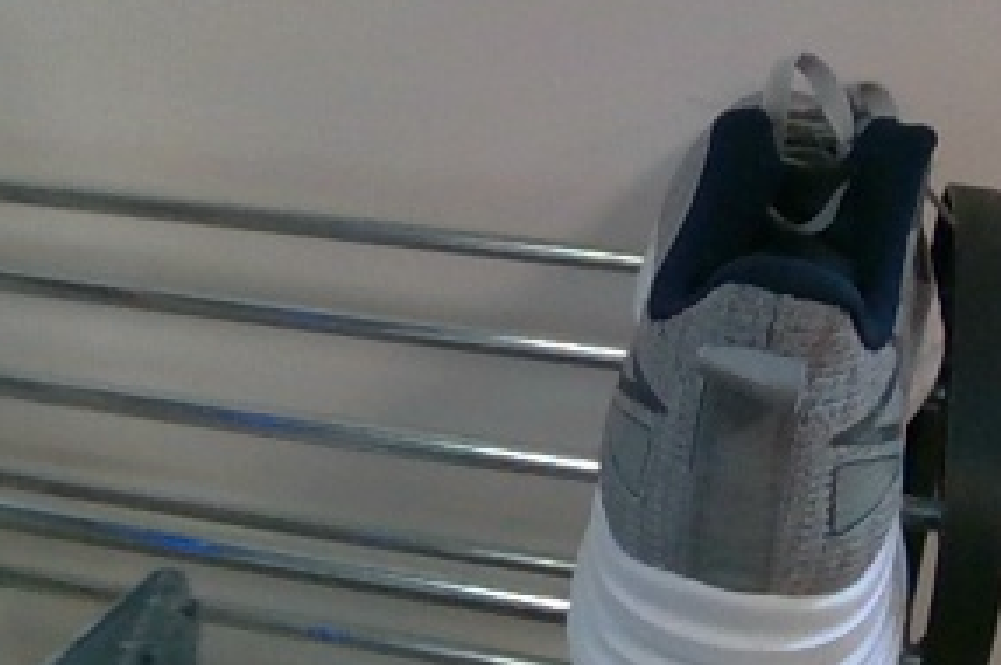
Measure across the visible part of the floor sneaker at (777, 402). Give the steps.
Physical size ≈ 6.5 cm
Edge pixels: (623, 372), (905, 428)
Size in the image = sqrt((905 - 623)^2 + (428 - 372)^2) = 288 px
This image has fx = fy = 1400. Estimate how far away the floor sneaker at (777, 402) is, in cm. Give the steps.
Distance = focal length * physical size / size in the image = 1400 * 6.5 / 288 = 31.6 cm
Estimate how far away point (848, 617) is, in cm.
31.1
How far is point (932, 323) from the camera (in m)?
0.419
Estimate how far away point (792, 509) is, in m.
0.292
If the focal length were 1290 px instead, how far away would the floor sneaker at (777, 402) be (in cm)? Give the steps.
Distance = focal length * physical size / size in the image = 1290 * 6.5 / 288 = 29.1 cm
